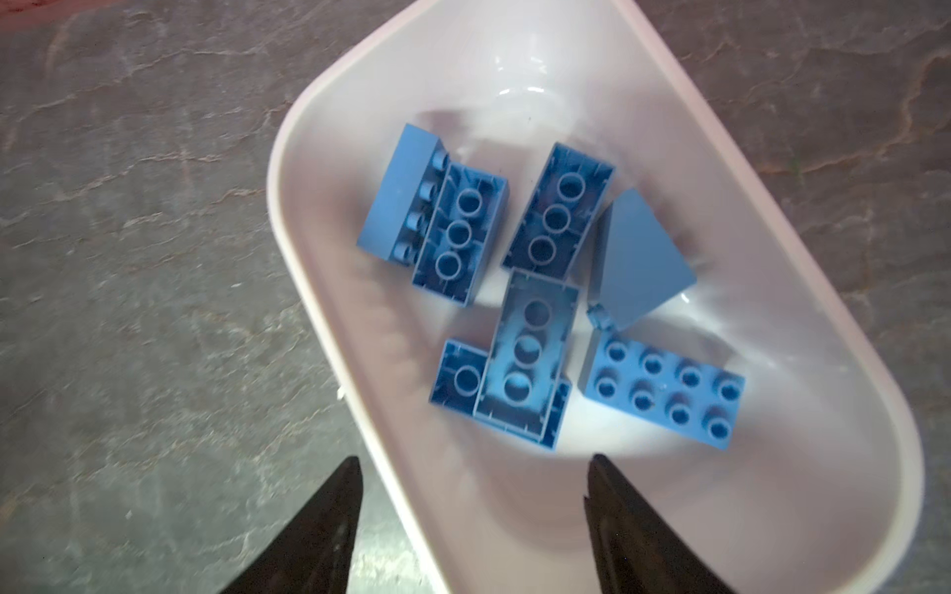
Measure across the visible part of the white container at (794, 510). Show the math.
Actual span ≈ 16.3 cm
Edge pixels: (360, 428), (791, 228)
Span in pixels = sqrt((791 - 360)^2 + (428 - 228)^2) = 475 px
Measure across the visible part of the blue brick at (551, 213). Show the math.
Actual span ≈ 3.2 cm
Edge pixels: (528, 203), (588, 229)
Span in pixels = sqrt((588 - 528)^2 + (229 - 203)^2) = 65 px
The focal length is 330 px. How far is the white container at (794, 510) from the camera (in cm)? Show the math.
Distance from the camera = focal length * actual span / span in pixels = 330 * 16.3 / 475 = 11.3 cm
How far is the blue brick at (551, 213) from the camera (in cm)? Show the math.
Distance from the camera = focal length * actual span / span in pixels = 330 * 3.2 / 65 = 16.2 cm
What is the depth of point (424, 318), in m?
0.189
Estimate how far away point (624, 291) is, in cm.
14.6
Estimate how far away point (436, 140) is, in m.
0.164
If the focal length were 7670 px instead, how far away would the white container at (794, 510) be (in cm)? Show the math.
Distance from the camera = focal length * actual span / span in pixels = 7670 * 16.3 / 475 = 263.2 cm
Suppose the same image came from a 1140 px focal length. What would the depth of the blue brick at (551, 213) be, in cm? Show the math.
Distance from the camera = focal length * actual span / span in pixels = 1140 * 3.2 / 65 = 56.1 cm
